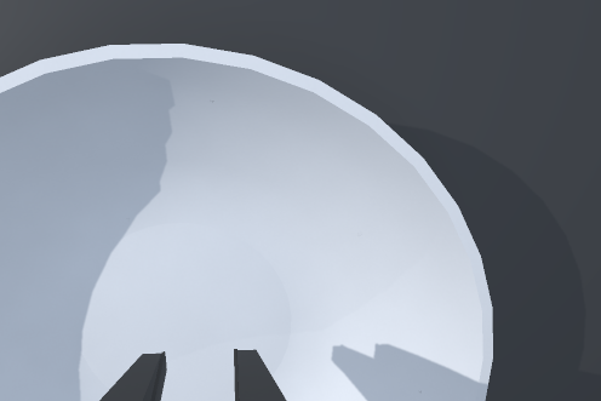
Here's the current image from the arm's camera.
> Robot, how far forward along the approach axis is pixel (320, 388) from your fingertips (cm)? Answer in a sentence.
Depth-wise, along the approach, pixel (320, 388) lies in front of the fingers by 4.6 cm.
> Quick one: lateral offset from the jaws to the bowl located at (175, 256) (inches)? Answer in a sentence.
Lining my fingers up with the bowl located at (175, 256) takes a sideways move of 0.4 in left.
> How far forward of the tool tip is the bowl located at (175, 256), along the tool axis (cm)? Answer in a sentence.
Projected onto the approach axis, the distance from the fingertips to the bowl located at (175, 256) comes to 5.1 cm.
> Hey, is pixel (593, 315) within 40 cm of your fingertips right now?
Yes.
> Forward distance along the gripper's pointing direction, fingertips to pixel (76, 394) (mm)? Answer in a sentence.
Pixel (76, 394) lies ahead of the gripper tips, along the gripper axis, by 49 mm.
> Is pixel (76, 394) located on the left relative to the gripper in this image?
Yes.
